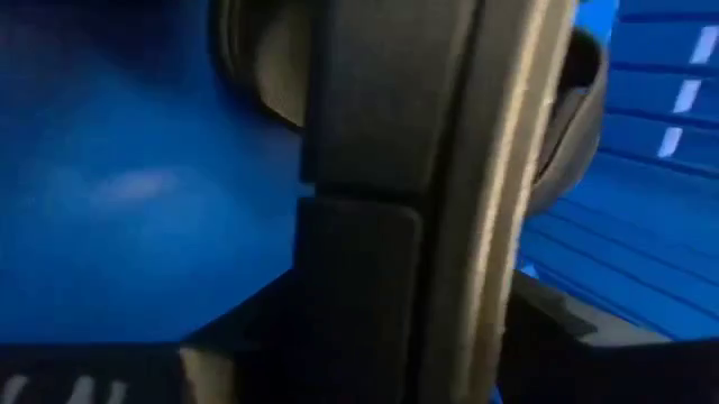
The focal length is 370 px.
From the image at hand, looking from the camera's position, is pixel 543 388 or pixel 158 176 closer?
pixel 543 388

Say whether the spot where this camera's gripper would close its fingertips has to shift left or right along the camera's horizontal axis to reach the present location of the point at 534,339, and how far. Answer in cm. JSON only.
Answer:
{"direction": "right", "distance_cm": 2.2}

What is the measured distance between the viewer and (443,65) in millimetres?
50

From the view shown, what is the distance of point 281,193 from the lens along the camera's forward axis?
183 millimetres

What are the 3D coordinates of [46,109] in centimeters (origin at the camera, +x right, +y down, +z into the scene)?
(-10.6, -3.1, 12.1)

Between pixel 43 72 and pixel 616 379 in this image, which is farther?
pixel 43 72

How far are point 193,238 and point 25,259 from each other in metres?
0.06

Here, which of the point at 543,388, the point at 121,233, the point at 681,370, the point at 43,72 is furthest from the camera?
the point at 121,233

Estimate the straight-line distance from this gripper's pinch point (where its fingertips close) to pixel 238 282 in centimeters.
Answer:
10.8

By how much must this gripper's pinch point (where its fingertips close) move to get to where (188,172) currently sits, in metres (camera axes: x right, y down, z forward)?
(-0.085, -0.032, 0.045)

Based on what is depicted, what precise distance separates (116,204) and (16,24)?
0.06 metres

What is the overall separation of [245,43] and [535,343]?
5.09 inches

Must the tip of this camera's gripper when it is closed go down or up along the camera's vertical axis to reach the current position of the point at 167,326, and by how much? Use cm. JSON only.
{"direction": "down", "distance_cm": 4.0}

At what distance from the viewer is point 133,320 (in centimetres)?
16.1

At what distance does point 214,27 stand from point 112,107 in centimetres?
4.7

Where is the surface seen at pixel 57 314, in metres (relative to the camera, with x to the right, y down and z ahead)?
(-0.121, 0.044, 0.143)

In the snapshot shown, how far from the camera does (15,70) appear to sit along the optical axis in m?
0.11

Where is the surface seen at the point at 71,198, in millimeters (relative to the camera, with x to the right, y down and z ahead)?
(-108, -2, 133)

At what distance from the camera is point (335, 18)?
0.05 m

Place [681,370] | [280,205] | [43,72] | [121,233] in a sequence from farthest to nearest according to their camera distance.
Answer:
[280,205]
[121,233]
[43,72]
[681,370]

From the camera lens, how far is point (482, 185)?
2.02 inches

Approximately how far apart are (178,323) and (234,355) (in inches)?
5.87

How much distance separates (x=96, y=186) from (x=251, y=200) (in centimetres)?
6.1

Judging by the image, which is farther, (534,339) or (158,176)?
(158,176)

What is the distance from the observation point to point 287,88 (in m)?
0.14

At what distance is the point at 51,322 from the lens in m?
0.14

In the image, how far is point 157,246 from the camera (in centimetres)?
15.7
